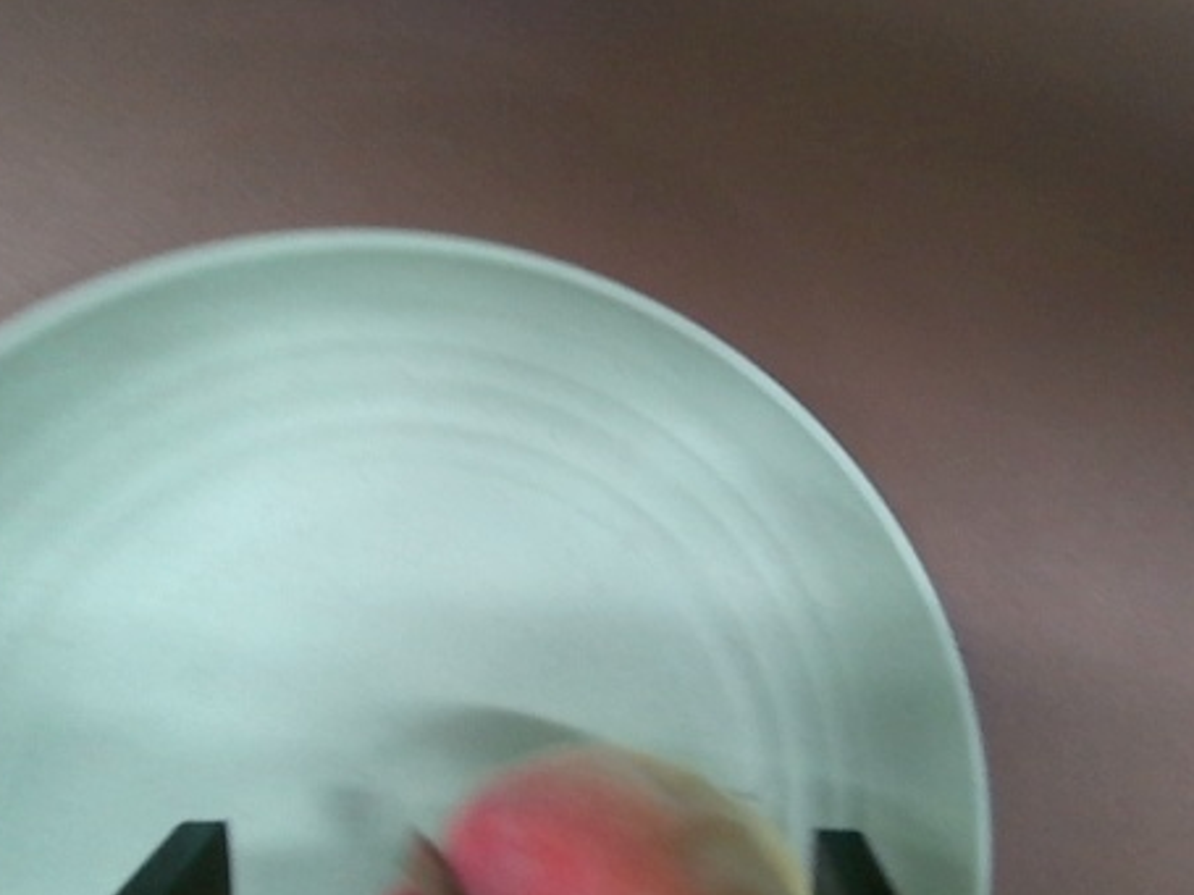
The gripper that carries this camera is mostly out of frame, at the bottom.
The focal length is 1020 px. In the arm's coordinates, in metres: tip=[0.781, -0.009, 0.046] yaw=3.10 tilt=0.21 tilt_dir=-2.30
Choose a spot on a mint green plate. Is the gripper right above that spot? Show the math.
Mint green plate: pixel (279, 534)
Where the gripper would land: (529, 851)
Gap right in the image ≈ -0.045 m
Gap up in the image ≈ 0.052 m
Image right, in the arm's axes = (cos(yaw), sin(yaw)) = (cos(3.10), sin(3.10)) = (-0.999, 0.042)
Image up, in the arm's axes = (-sin(yaw), cos(yaw)) = (-0.042, -0.999)
Move = gap right × image right + gap up × image up = -0.045 × (-0.999, 0.042) + 0.052 × (-0.042, -0.999) = (0.043, -0.054) m
Target = tip + move = (0.781, -0.009) + (0.043, -0.054) = (0.824, -0.063) m
Distance to move = √(0.043² + (-0.054)²) = 0.069 m
Lined up (within 0.02 m)? 0.069 ≥ 0.02, so no
